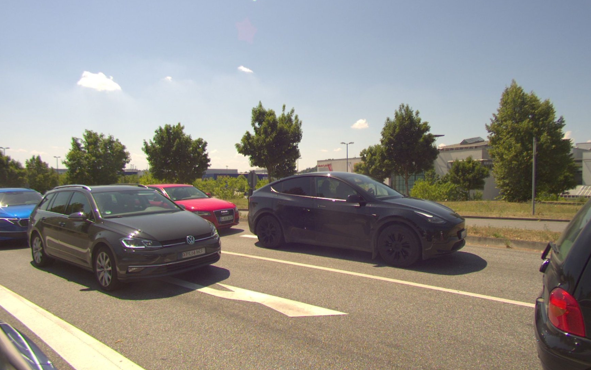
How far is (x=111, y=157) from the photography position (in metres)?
41.0

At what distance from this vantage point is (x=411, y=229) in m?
5.63

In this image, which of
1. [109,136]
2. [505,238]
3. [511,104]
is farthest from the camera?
[109,136]

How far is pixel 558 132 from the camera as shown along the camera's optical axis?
863 inches

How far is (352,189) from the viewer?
25.2ft

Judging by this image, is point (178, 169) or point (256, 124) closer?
point (256, 124)

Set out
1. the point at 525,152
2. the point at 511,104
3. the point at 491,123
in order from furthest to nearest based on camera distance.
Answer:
1. the point at 491,123
2. the point at 511,104
3. the point at 525,152

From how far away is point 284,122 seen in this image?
30.0 meters

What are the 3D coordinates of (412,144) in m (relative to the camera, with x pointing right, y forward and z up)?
(10.10, 29.20, 3.38)

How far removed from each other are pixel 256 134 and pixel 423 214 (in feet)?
79.5

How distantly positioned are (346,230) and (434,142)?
2677 cm

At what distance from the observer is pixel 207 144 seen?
39.9 metres

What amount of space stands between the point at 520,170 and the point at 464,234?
70.0 feet

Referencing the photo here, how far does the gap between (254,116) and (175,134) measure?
1284cm

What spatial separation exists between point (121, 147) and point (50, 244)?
132 ft

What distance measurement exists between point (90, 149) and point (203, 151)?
1355cm

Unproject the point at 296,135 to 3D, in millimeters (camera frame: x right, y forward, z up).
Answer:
(69, 29258, 4155)

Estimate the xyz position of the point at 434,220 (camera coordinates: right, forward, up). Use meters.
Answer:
(2.34, 5.71, -0.58)

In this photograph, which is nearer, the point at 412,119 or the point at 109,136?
the point at 412,119

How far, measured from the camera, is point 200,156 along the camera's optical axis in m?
38.6

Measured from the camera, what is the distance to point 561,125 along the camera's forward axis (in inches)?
874

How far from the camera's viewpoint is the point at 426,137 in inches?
1198

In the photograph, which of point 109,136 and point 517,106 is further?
point 109,136
